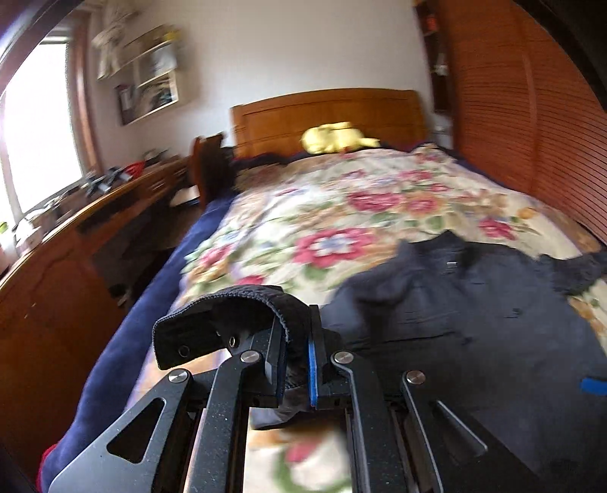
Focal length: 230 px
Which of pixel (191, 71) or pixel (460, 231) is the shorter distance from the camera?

pixel (460, 231)

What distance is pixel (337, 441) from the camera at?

20.0 cm

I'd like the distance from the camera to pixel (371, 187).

90.1 cm

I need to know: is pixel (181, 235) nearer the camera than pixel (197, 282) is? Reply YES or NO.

NO

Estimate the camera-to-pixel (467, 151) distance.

105.8 cm

